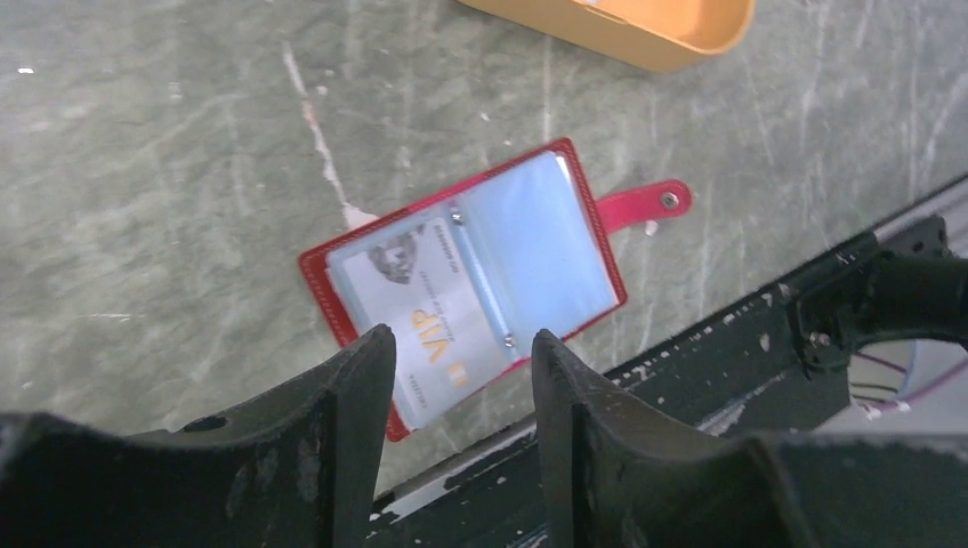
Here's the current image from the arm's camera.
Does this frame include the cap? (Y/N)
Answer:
N
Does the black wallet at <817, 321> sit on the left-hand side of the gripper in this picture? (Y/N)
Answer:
I don't see a black wallet.
